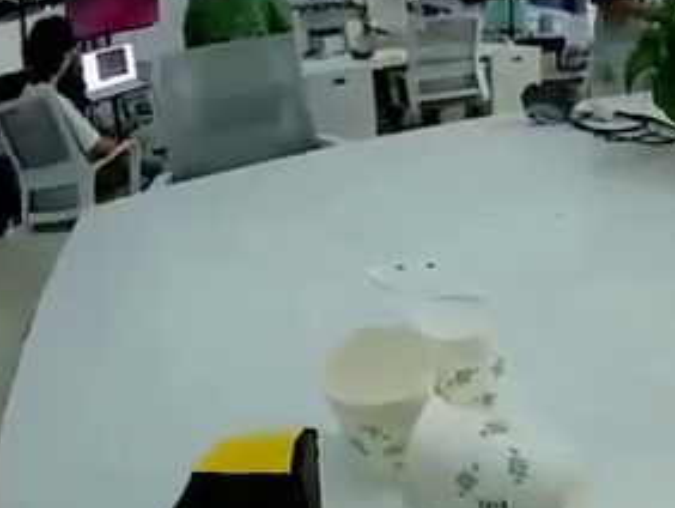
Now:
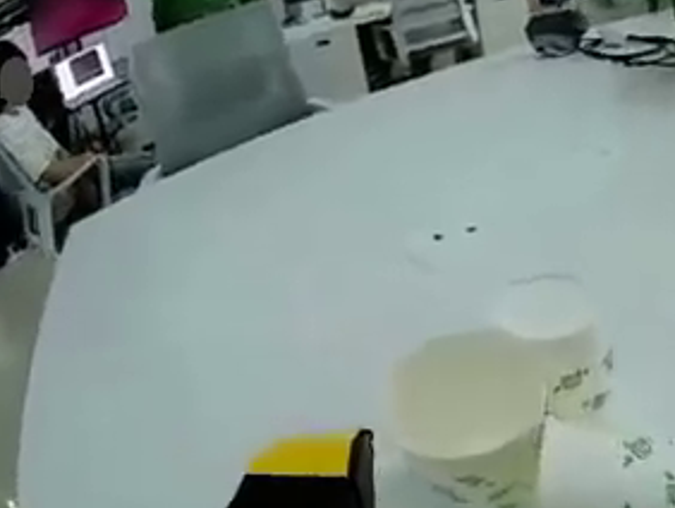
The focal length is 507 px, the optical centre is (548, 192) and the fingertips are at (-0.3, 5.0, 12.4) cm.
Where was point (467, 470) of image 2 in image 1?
[367, 421]
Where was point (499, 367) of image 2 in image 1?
[407, 354]
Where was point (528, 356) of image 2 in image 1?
[429, 351]
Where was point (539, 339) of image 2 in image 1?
[441, 339]
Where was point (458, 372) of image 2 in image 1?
[377, 353]
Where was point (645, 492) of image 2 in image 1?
[492, 459]
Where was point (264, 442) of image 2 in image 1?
[216, 439]
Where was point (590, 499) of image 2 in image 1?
[449, 456]
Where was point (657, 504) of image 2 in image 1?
[499, 471]
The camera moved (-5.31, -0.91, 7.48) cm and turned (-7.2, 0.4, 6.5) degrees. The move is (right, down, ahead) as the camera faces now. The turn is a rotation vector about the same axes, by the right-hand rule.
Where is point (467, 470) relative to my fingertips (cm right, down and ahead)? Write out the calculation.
Same point in image 1: (367, 421)
Lens distortion: large, but it has little effect on this depth
With the camera's turn undone = (367, 421) rotated by (7.2, -0.4, -6.5) degrees = (394, 367)
Parallax in y = 367 − 470 = -103 px
Pixels from centre = 367 − 192 = 175 px
Depth = (focal length × move down − pixels from centre × move ahead) / parallax = (507 × (-0.91) − 175 × 7.48) / (-103) = (-461.37 − 1309) / (-103) = -1770.37 / (-103) = 17.2 cm
Right of the camera ≈ -3.1 cm
Down from the camera ≈ 10.7 cm
From the fingertips = (right, down, depth) − fingertips = (-3.1, 10.7, 17.2) − (-0.3, 5.0, 12.4) = (-2.8, 5.7, 4.8) cm
Is that point where the fingertips would close? no
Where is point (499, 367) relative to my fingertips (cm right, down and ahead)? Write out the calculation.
Same point in image 1: (407, 354)
Lens distortion: too large to triangulate
Depth ≈ 21.2 cm
Right of the camera ≈ -2.2 cm
Down from the camera ≈ 7.7 cm
From the fingertips = (right, down, depth) − fingertips = (-2.2, 7.7, 21.2) − (-0.3, 5.0, 12.4) = (-1.9, 2.7, 8.8) cm
Is that point where the fingertips would close? no
